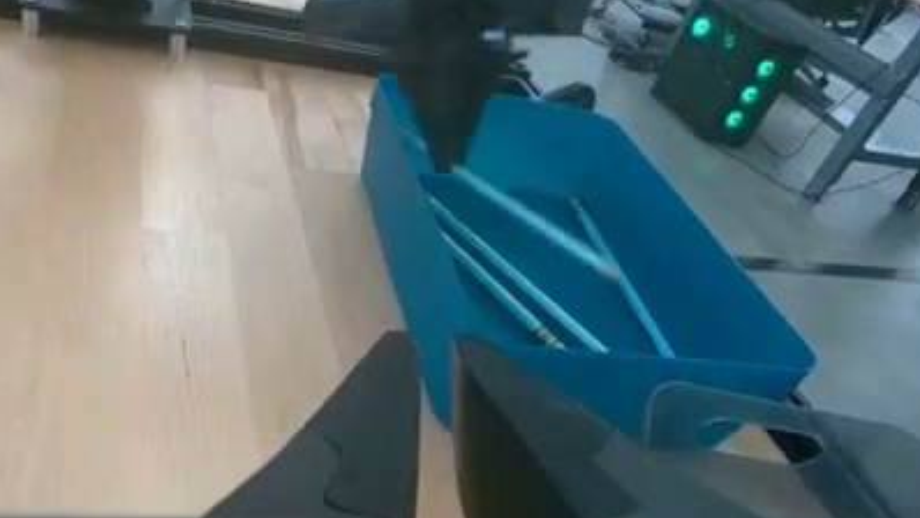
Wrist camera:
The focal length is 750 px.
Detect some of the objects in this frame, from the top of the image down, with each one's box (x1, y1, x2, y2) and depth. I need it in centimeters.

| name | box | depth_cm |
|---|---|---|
| black computer tower | [652, 0, 807, 146] | 314.5 |
| blue plastic bin | [363, 76, 814, 437] | 40.9 |

